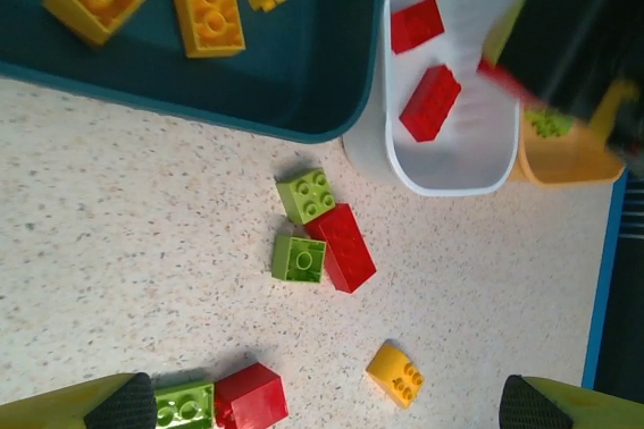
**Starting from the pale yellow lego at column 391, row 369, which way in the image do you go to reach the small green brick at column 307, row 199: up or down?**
up

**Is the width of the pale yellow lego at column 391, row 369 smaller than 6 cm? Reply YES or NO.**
YES.

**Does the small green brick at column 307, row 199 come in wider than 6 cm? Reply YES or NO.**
NO.

